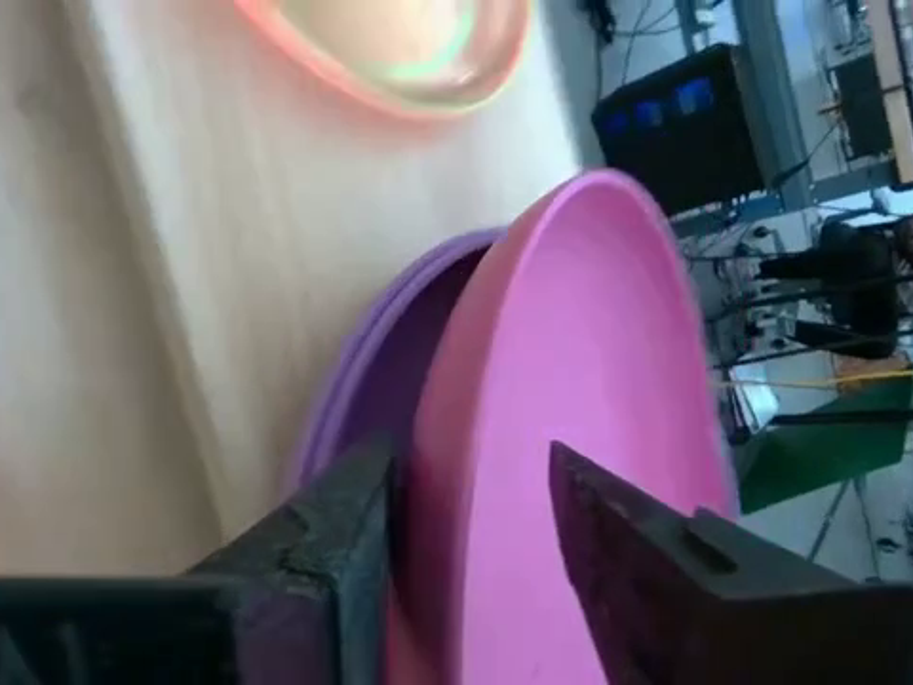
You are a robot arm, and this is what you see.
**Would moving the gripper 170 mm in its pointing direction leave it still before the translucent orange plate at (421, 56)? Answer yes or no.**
No

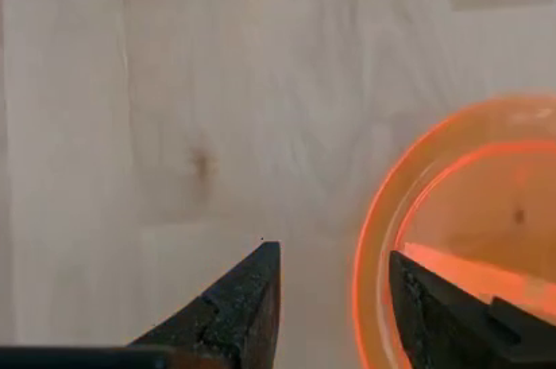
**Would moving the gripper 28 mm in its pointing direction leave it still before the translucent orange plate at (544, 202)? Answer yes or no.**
Yes

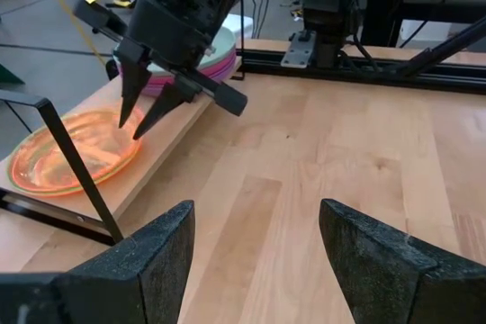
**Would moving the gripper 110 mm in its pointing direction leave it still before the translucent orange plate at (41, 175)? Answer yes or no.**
Yes

